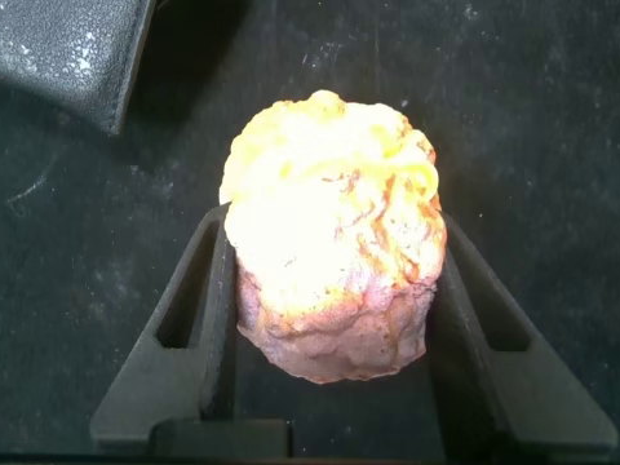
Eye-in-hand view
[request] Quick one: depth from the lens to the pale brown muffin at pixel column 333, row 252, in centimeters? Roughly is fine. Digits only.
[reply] 9
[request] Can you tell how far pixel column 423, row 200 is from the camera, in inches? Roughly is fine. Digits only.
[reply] 4
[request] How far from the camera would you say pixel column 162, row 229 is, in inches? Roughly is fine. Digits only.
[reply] 6
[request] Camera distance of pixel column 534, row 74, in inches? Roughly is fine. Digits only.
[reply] 5
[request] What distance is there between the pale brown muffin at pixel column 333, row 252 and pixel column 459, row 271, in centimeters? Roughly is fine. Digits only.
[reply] 3
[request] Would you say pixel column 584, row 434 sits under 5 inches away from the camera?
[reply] yes
